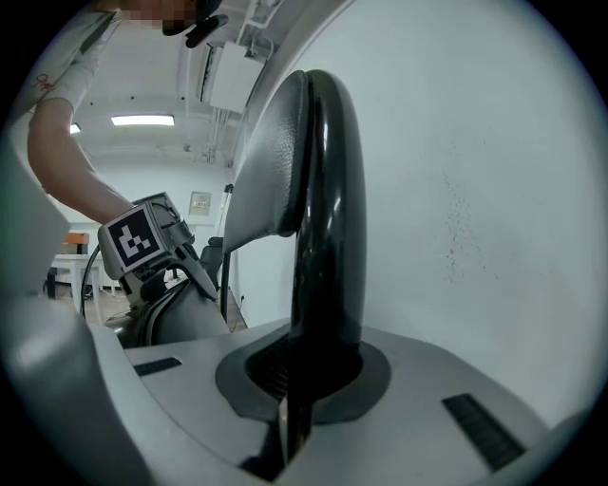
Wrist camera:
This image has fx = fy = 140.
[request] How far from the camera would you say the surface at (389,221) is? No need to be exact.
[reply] It's roughly 22 centimetres from the lens.
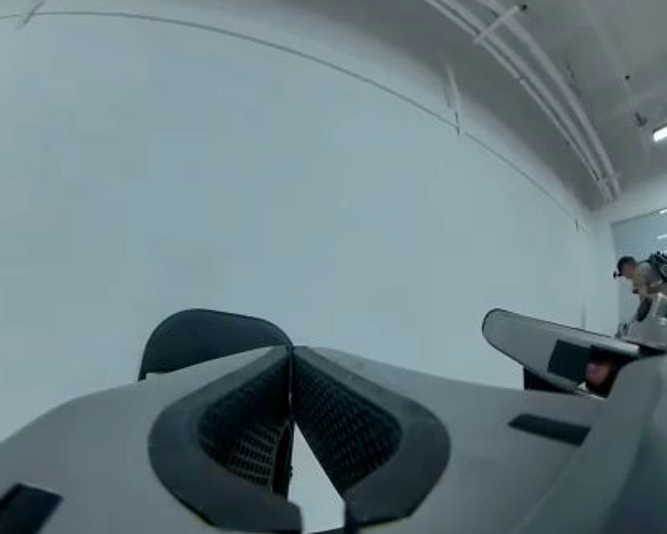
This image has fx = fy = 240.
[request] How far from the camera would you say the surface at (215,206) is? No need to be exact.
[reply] It's roughly 71 centimetres from the lens.
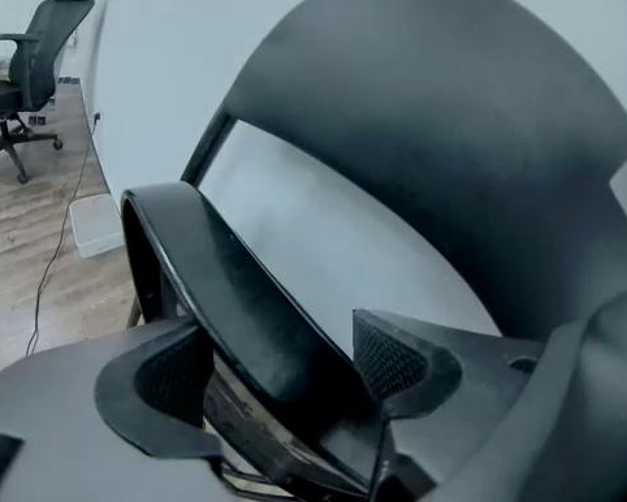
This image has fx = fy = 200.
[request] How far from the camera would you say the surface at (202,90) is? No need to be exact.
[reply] It's roughly 20 centimetres from the lens.
